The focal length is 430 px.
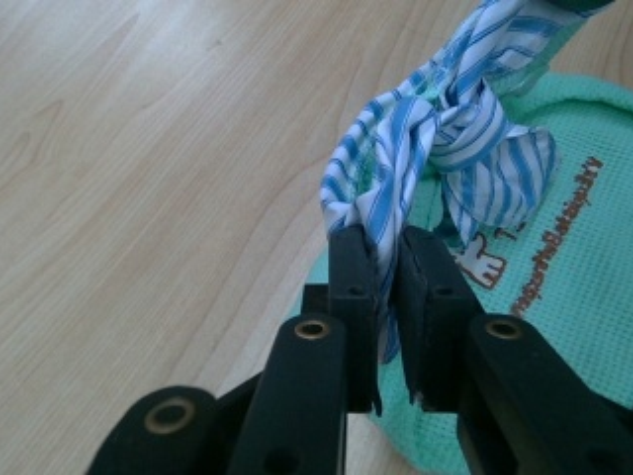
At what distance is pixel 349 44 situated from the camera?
0.768 ft

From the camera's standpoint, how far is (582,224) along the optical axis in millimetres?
176

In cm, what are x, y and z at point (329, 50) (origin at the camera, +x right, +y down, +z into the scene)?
(0.7, -10.2, 23.5)

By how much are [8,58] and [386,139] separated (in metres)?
0.28

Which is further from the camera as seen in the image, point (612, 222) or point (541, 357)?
point (612, 222)

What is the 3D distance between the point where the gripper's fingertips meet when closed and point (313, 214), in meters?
0.09

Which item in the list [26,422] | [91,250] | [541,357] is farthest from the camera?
[91,250]

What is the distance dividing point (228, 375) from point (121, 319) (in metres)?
0.06

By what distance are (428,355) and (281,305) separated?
117mm

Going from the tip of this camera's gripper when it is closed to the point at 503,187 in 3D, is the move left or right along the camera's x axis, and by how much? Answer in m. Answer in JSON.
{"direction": "right", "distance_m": 0.039}

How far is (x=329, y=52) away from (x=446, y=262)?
0.19 metres

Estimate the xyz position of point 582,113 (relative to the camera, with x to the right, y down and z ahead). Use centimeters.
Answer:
(12.5, -5.8, 19.5)

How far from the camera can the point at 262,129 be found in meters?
0.22

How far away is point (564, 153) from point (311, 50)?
0.461 ft

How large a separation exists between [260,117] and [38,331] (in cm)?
14.4

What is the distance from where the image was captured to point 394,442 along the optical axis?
15.4cm

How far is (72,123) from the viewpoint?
0.791 ft

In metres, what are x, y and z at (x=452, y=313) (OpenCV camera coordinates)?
(0.023, 0.013, 0.071)

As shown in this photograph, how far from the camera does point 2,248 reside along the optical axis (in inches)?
8.54

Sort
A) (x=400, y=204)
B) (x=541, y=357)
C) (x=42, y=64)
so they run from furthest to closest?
(x=42, y=64) → (x=400, y=204) → (x=541, y=357)

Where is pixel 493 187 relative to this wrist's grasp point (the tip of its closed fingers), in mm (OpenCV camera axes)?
(35, -22, 5)

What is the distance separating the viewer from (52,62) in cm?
26.1

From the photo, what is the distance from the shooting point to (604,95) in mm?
190

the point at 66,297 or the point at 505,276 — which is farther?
the point at 66,297

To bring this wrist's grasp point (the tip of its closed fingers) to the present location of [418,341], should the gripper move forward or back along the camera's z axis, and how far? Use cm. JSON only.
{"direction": "back", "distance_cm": 3.8}

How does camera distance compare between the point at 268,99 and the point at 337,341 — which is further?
the point at 268,99

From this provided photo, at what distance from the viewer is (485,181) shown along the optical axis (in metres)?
0.12
